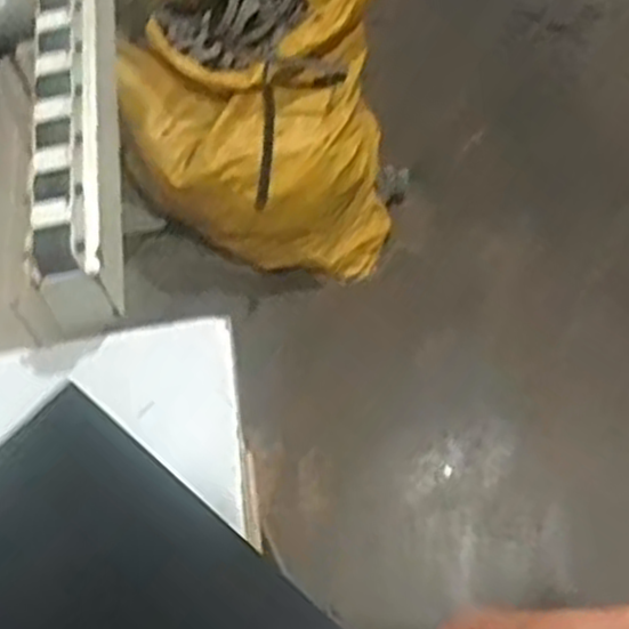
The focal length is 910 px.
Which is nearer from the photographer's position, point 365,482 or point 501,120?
point 365,482

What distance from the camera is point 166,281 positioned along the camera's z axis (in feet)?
5.855

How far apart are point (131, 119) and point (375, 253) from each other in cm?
51.5

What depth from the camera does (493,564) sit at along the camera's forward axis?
1514 mm

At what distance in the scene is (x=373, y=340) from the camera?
5.590 ft

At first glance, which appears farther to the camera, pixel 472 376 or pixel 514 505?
pixel 472 376

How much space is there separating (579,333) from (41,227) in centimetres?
129.8

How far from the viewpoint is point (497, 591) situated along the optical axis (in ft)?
4.940

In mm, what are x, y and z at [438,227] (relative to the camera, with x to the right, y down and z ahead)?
(255, -179, 1873)

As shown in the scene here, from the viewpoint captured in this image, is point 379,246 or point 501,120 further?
point 501,120

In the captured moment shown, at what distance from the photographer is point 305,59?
150.5 centimetres

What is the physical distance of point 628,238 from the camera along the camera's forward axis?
186.5 cm

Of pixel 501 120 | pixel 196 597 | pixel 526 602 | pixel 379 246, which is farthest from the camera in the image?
pixel 501 120

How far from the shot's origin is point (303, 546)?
156.3 cm

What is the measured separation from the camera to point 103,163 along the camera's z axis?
2.292ft

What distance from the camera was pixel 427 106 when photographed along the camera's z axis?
83.90 inches

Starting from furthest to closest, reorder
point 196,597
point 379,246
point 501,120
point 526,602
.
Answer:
point 501,120, point 379,246, point 526,602, point 196,597

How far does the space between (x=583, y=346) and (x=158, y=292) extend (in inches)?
32.44

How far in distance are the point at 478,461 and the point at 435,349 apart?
0.277 m

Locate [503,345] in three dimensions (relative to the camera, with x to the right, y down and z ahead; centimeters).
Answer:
(36.9, 6.0, 179.1)

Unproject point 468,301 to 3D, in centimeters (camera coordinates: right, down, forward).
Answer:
(30.3, -2.5, 180.0)

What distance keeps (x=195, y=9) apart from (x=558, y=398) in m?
0.998

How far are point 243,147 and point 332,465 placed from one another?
1.863 ft
